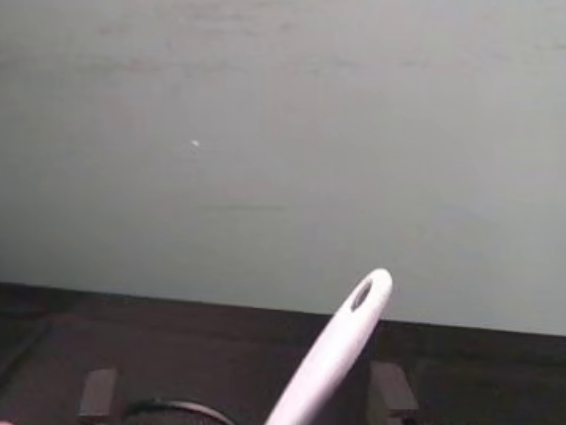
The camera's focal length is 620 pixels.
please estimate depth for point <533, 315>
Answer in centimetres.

about 78.9 centimeters

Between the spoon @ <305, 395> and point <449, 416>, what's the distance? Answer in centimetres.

about 22.1 centimeters

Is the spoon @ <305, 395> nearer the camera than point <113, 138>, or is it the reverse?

the spoon @ <305, 395>

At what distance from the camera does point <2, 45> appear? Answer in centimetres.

about 80.3 centimeters

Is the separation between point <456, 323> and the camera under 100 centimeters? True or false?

true

